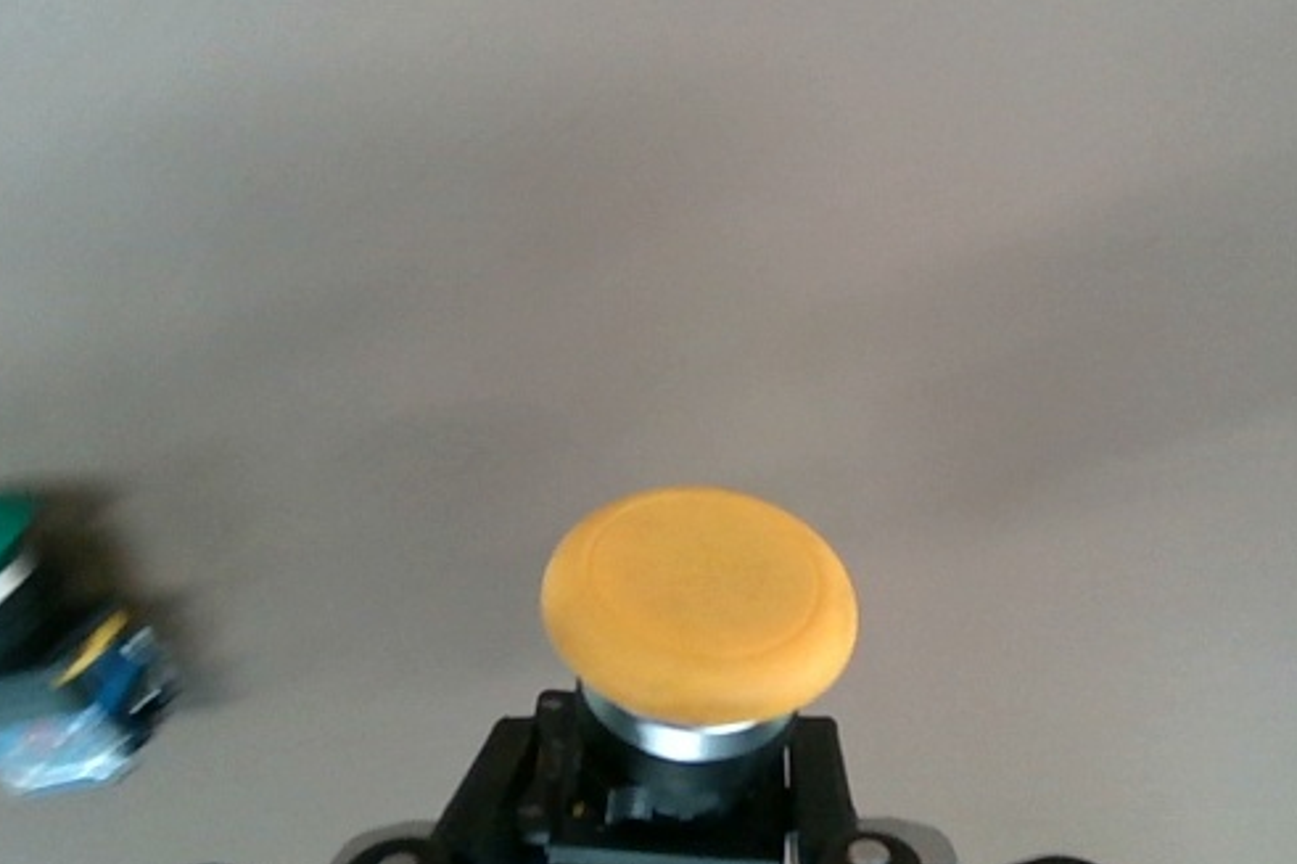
Input: narrower than 0.02m, the yellow-capped button at (x=696, y=601)?
Output: No.
Input: Looking at this photo, what's the depth of the yellow-capped button at (x=696, y=601)? Answer in m. No need to be exact.
Output: 0.12m.
